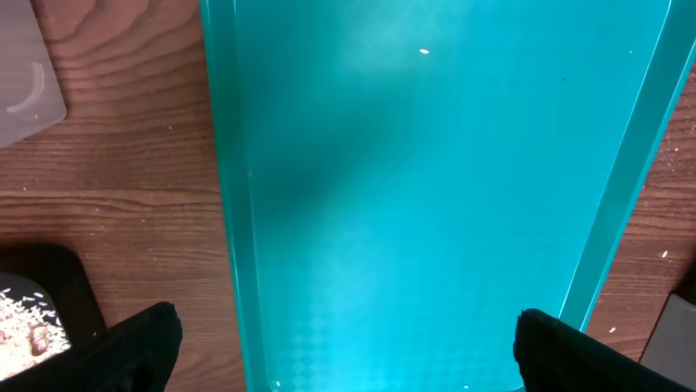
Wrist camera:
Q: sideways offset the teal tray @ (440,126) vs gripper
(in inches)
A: Right by 2.5 inches
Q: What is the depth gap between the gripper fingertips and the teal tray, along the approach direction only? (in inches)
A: 6.7 inches
